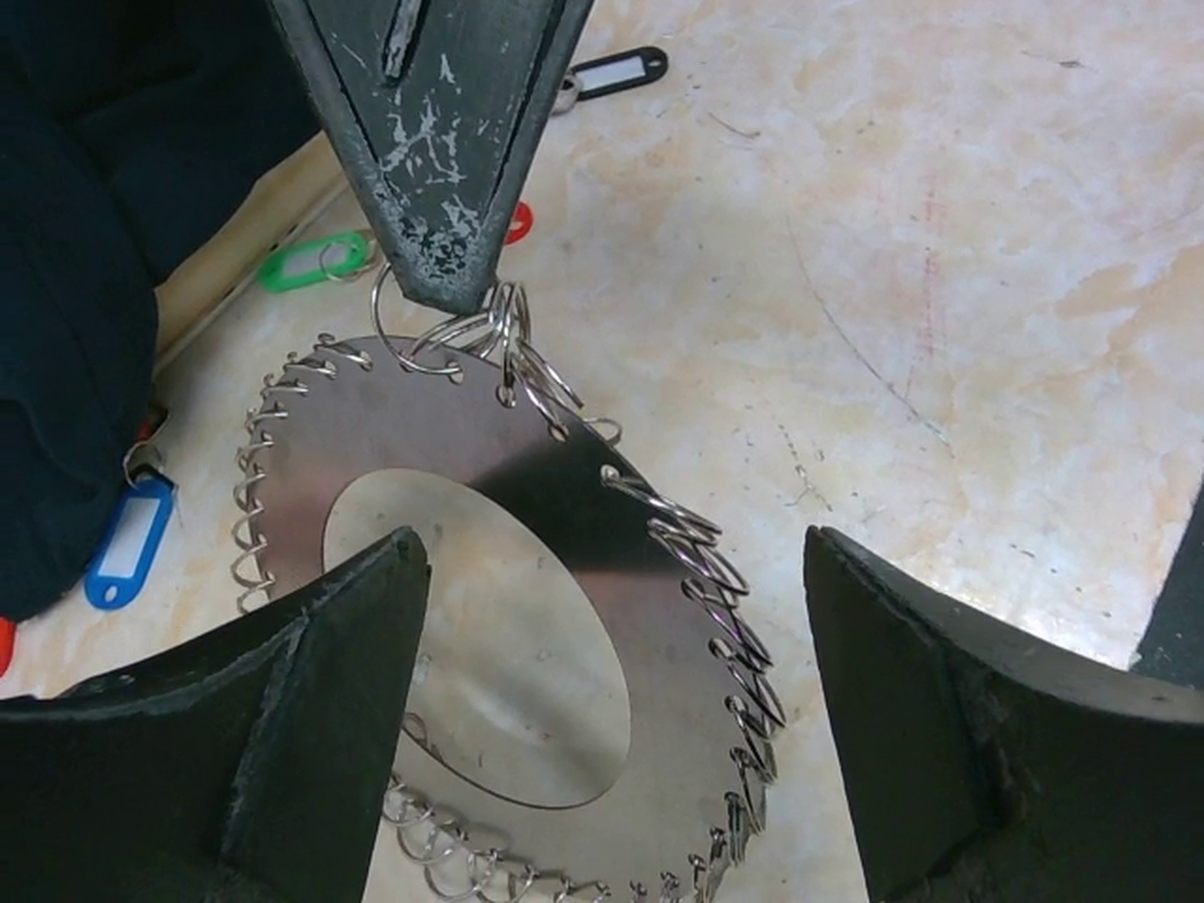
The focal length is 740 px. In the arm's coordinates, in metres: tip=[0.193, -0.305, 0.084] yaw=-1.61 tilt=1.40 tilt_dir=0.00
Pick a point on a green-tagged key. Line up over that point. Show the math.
Green-tagged key: at (341, 254)
Going straight down, the gripper lands at: (616, 547)
Gap right in the image ≈ -0.132 m
Gap up in the image ≈ 0.165 m
Image right, in the arm's axes = (cos(yaw), sin(yaw)) = (cos(-1.61), sin(-1.61)) = (-0.039, -0.999)
Image up, in the arm's axes = (-sin(yaw), cos(yaw)) = (0.999, -0.039)
Move = gap right * image right + gap up * image up = -0.132 * (-0.039, -0.999) + 0.165 * (0.999, -0.039) = (0.170, 0.125) m
Target = tip + move = (0.193, -0.305) + (0.170, 0.125) = (0.363, -0.180) m
Length of the move = sqrt(0.170^2 + 0.125^2) = 0.211 m
Lined up already (within 0.02 m)? 0.211 >= 0.02, so no
